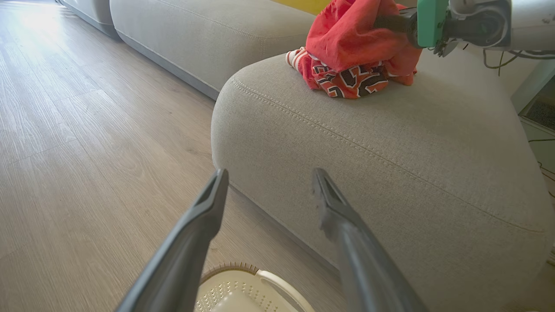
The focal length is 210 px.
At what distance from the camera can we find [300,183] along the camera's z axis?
34.6cm

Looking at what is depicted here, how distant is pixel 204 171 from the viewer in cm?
64.5

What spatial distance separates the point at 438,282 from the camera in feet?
0.887

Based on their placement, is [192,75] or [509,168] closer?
[509,168]

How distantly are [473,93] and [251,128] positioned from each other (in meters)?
0.445

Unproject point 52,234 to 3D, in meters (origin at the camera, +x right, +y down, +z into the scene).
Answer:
(-0.503, 0.190, 0.451)

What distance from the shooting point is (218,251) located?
0.480 meters

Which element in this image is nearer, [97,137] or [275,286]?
[275,286]

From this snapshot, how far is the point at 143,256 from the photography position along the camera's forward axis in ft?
1.472

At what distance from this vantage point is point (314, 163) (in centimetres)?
31.6

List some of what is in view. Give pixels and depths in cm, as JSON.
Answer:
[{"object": "grey seat", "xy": [390, 152], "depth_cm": 28.0}, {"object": "plain red shorts", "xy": [351, 34], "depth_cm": 27.8}, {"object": "lettered red jersey", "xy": [347, 82], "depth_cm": 32.1}]

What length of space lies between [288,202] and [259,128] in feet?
0.467

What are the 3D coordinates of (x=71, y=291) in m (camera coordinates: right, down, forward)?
(-0.392, 0.272, 0.382)

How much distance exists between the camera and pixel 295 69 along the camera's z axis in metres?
0.387

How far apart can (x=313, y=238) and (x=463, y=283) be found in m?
0.214

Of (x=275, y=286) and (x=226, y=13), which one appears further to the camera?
(x=226, y=13)

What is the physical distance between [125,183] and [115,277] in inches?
9.81

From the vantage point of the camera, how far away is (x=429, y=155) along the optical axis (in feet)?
0.901
